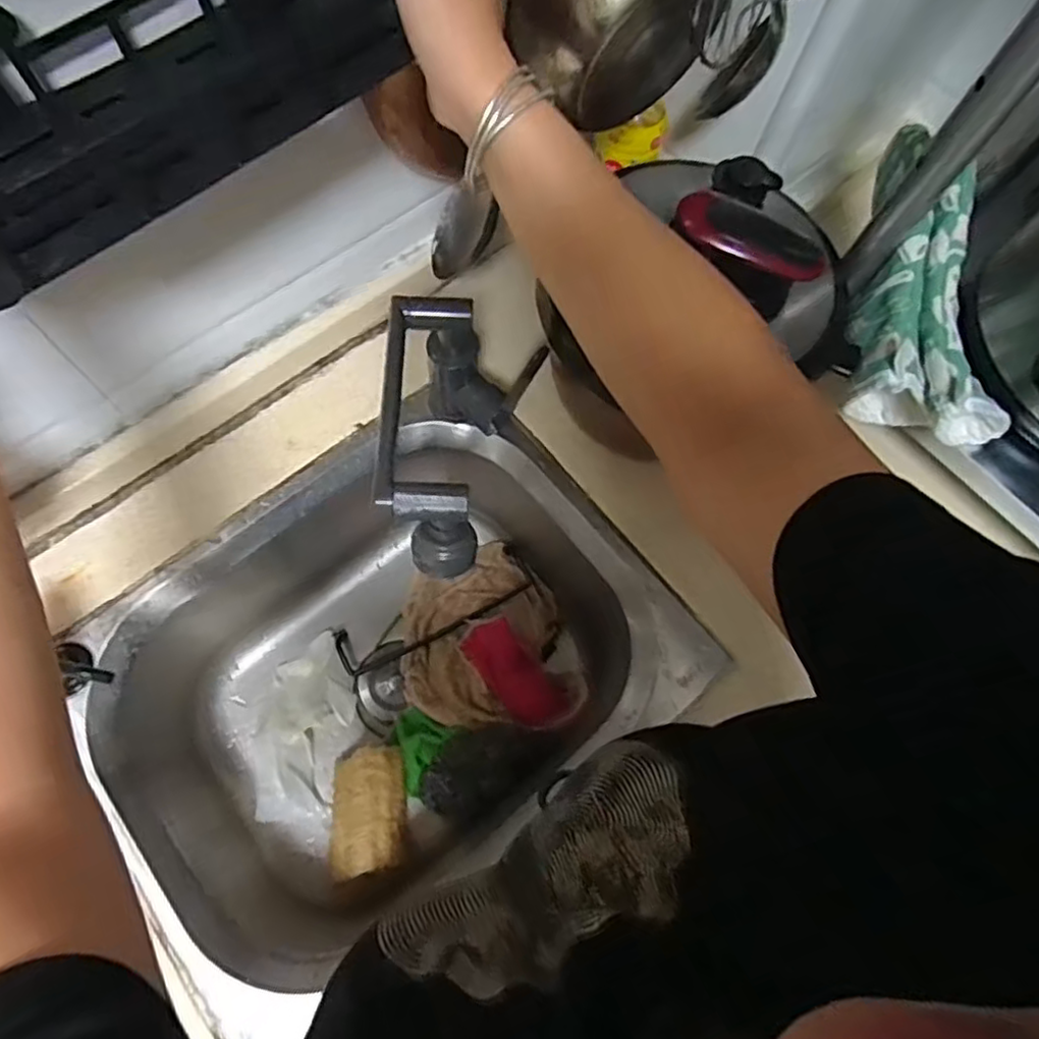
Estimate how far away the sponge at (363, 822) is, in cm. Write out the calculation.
Endpoints: (371, 744), (366, 877)
True size ≈ 14.0 cm
Size in pixels = √((371 - 366)² + (877 - 744)²) = 133 px
Focal length ≈ 670 px
Distance = focal length · true size / size in pixels = 670 · 14.0 / 133 = 70.5 cm
